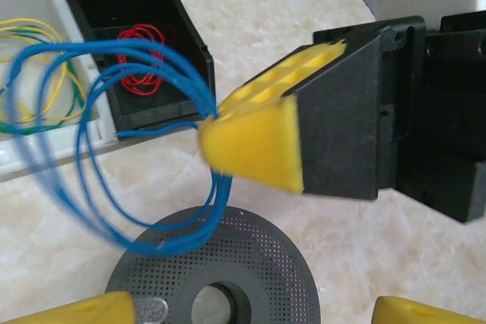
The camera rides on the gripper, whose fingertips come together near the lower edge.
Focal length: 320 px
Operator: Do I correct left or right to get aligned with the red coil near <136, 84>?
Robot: left
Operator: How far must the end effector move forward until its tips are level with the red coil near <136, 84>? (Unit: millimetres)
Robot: 328
